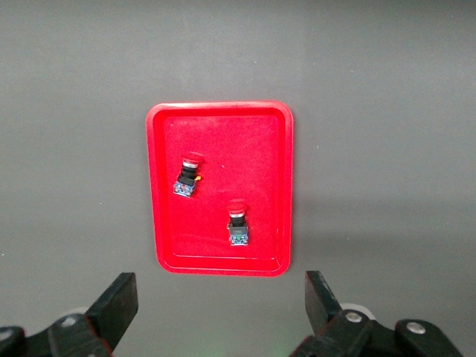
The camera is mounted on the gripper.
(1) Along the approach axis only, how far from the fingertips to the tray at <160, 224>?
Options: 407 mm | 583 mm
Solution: 407 mm
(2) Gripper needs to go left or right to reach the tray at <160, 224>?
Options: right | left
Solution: left
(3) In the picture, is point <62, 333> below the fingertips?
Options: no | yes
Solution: yes
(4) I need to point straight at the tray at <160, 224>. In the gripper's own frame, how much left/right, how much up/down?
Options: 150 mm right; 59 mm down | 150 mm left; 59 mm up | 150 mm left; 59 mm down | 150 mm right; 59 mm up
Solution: 150 mm left; 59 mm down
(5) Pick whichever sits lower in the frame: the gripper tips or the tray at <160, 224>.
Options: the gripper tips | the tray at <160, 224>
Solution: the gripper tips
